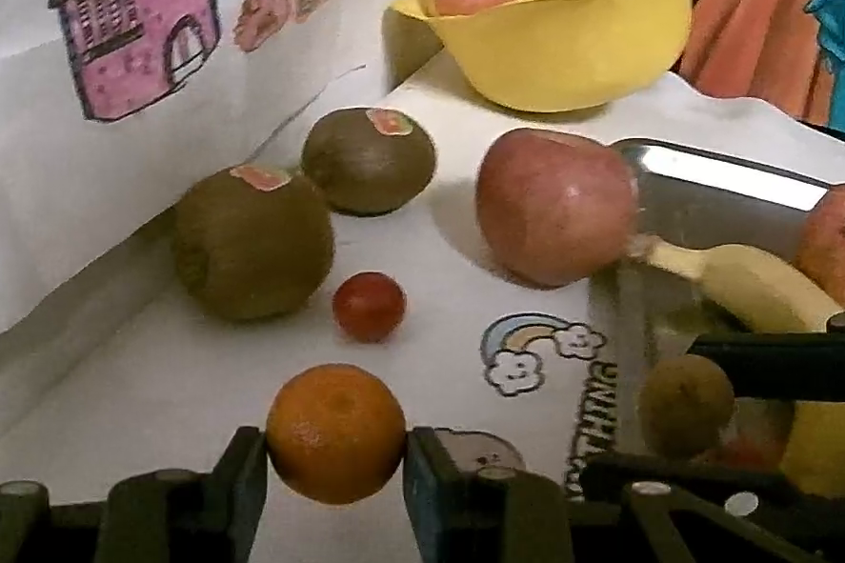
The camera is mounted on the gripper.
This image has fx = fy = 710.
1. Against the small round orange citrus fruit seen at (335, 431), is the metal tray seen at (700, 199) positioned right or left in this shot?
right
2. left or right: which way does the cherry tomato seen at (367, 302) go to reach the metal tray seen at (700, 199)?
right
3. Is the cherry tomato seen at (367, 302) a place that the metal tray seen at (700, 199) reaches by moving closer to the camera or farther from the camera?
closer
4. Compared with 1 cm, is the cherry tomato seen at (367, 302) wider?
yes
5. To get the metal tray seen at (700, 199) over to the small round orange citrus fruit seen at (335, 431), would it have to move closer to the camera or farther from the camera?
closer
